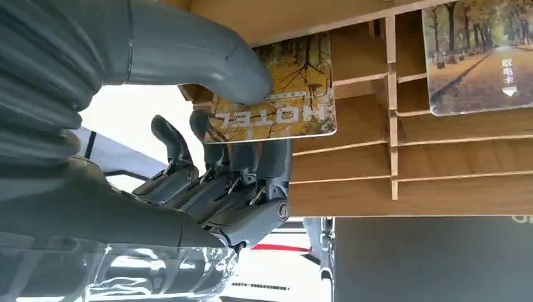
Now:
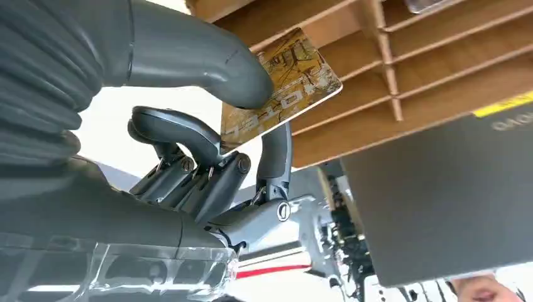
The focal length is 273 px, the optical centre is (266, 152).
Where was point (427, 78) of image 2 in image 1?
[439, 168]
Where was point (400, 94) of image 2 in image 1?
[400, 177]
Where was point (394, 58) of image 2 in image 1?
[400, 143]
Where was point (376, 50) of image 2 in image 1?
[385, 125]
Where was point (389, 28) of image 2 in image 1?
[400, 113]
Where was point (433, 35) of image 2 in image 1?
[456, 128]
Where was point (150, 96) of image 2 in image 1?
[154, 90]
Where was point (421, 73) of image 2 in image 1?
[433, 159]
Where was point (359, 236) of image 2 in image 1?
hidden
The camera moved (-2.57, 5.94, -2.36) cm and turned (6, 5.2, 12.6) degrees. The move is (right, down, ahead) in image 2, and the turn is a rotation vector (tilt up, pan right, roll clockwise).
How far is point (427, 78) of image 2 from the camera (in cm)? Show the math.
In image 1: (439, 168)
Lens distortion: small
Without the rotation = (439, 168) rotated by (-6, -5.2, -12.6) degrees = (409, 161)
Disparity in y = 161 - 78 = 83 px
Pixels from centre = 161 - 152 = 9 px
Depth = (focal length × move down - pixels from centre × move ahead) / disparity = (273 × 5.94 - 9 × (-2.36)) / 83 = (1621.62 - (-21.24)) / 83 = 1642.86 / 83 = 19.8 cm
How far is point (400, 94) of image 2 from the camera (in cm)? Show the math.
In image 1: (400, 177)
Lens distortion: small
Without the rotation = (400, 177) rotated by (-6, -5.2, -12.6) degrees = (377, 178)
Disparity in y = 178 - 94 = 84 px
Pixels from centre = 178 - 152 = 26 px
Depth = (focal length × move down - pixels from centre × move ahead) / disparity = (273 × 5.94 - 26 × (-2.36)) / 84 = (1621.62 - (-61.36)) / 84 = 1682.98 / 84 = 20.0 cm
